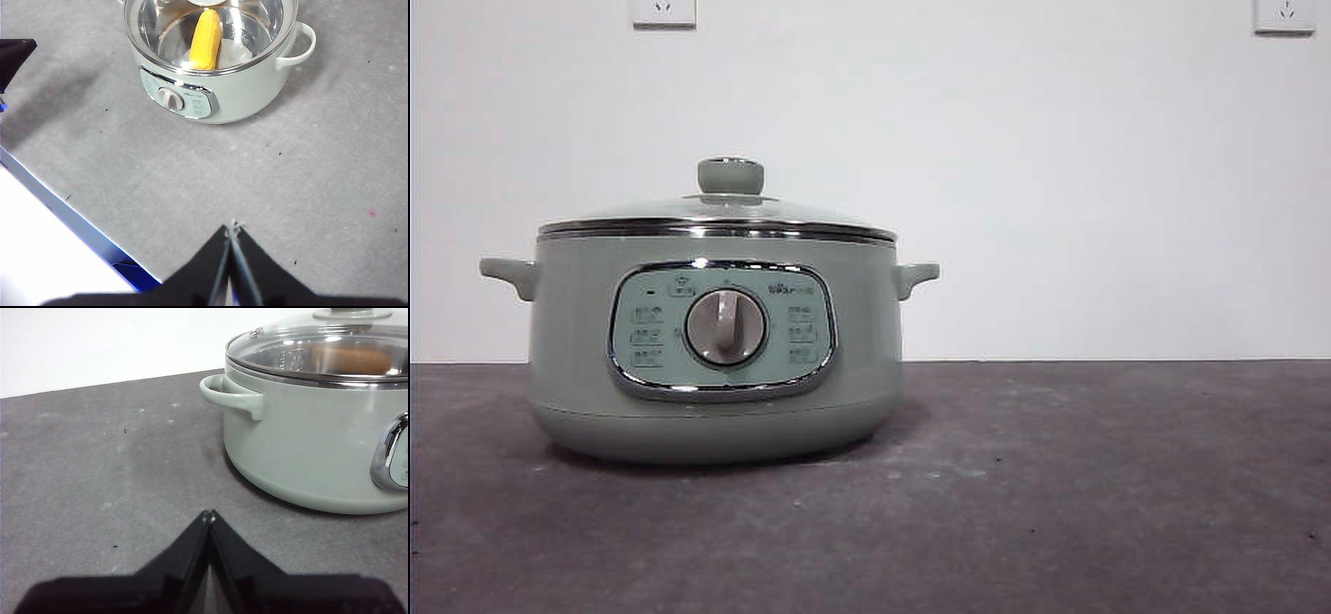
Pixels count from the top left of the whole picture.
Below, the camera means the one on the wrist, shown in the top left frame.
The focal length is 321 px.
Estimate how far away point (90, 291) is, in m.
0.432
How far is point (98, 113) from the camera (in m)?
0.543
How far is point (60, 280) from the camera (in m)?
0.438
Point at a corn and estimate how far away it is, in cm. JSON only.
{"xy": [206, 39], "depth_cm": 49.4}
